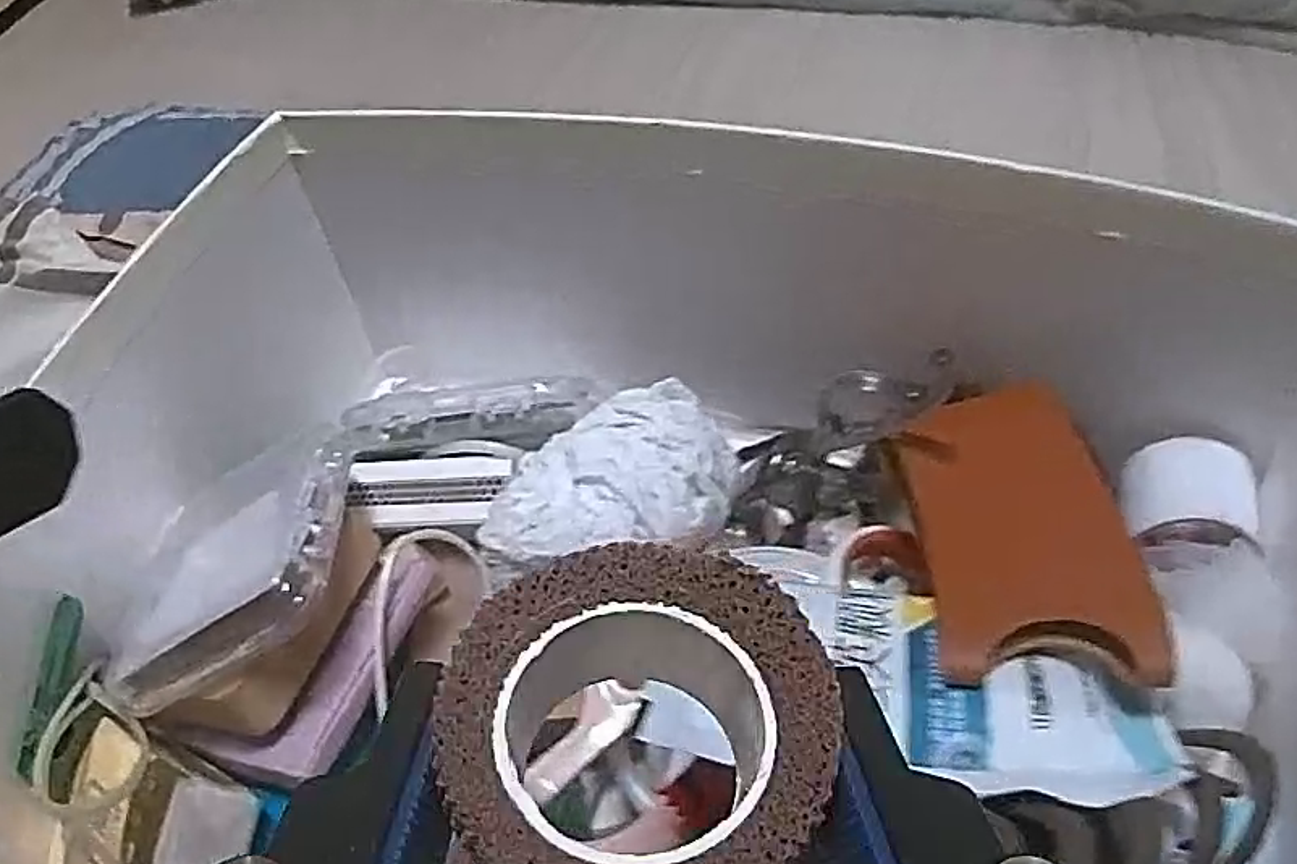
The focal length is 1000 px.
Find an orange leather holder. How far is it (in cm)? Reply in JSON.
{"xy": [1027, 541], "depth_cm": 19.8}
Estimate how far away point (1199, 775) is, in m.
0.146
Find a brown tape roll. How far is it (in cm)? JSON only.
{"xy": [694, 622], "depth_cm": 10.8}
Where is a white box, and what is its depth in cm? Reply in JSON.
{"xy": [749, 264], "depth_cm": 26.4}
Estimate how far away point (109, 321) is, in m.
0.237
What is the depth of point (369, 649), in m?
0.230
